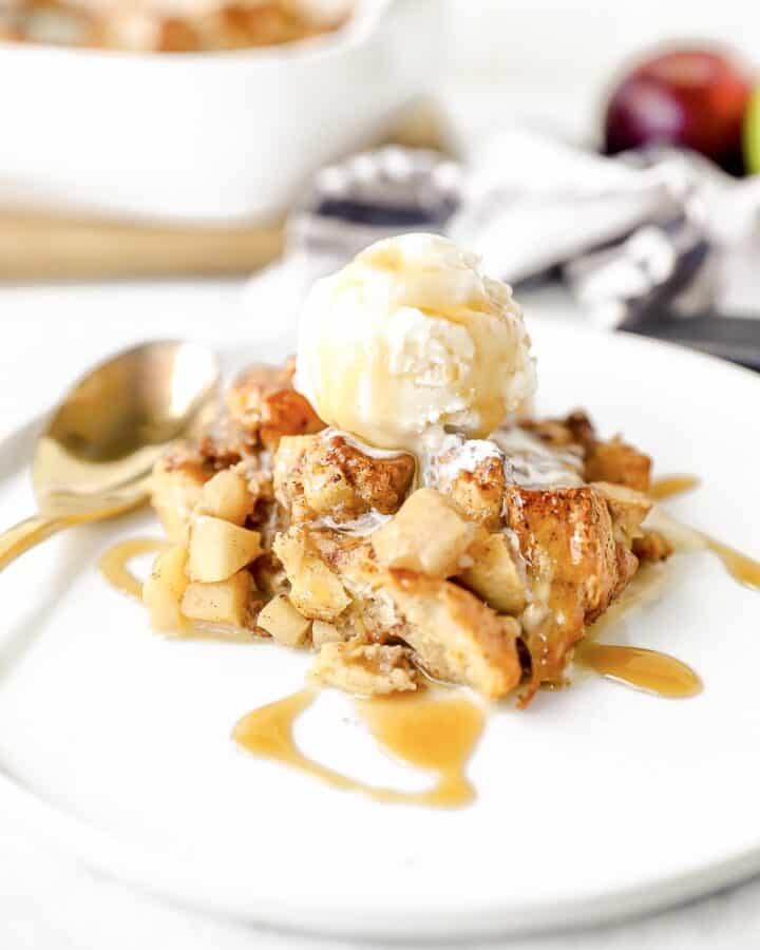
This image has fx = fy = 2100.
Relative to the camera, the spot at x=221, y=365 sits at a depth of 637mm.
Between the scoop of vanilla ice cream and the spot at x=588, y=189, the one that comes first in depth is the scoop of vanilla ice cream.
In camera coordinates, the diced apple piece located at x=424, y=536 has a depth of 492mm.
